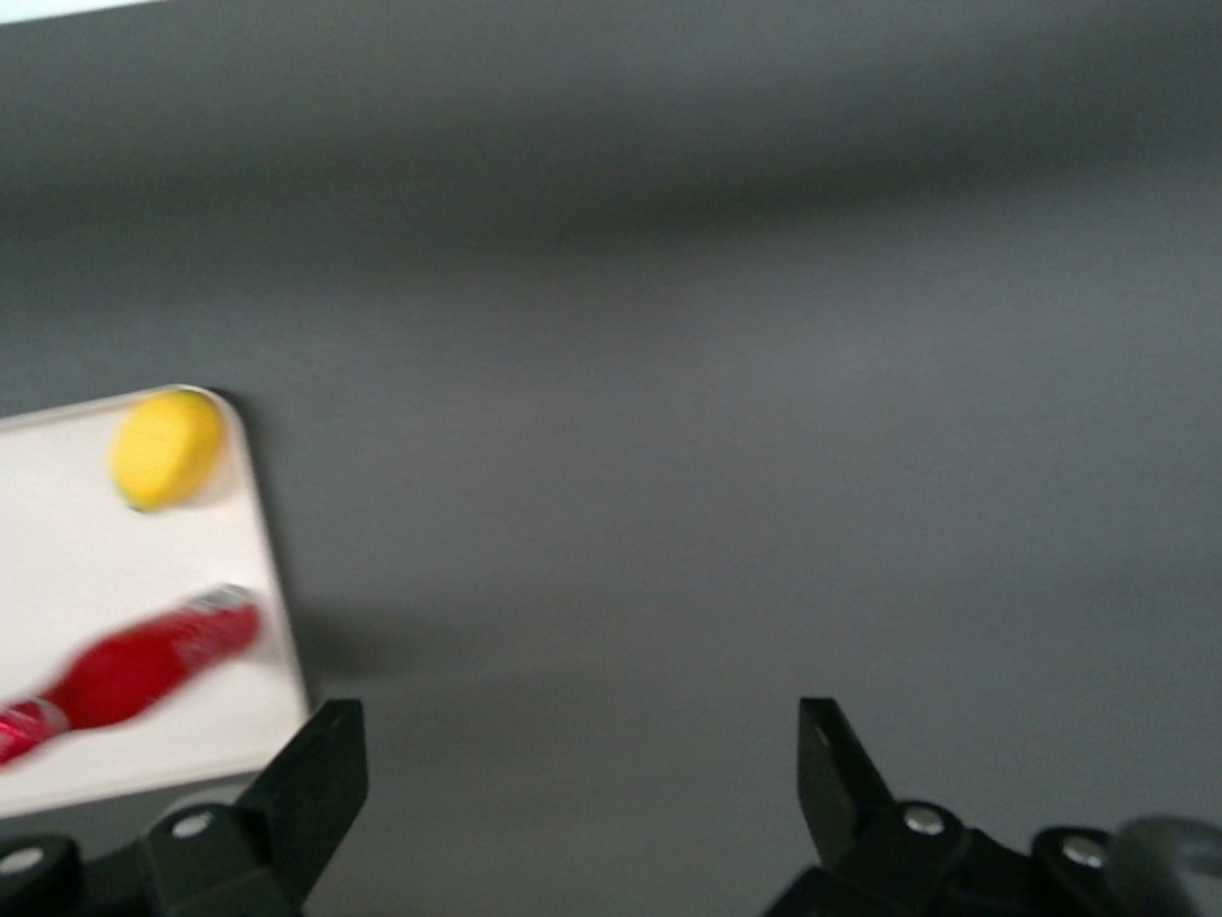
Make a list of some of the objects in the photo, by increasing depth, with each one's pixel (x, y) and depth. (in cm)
red bottle: [125, 673], 38.8 cm
yellow lemon: [170, 442], 46.3 cm
white tray: [77, 564], 50.7 cm

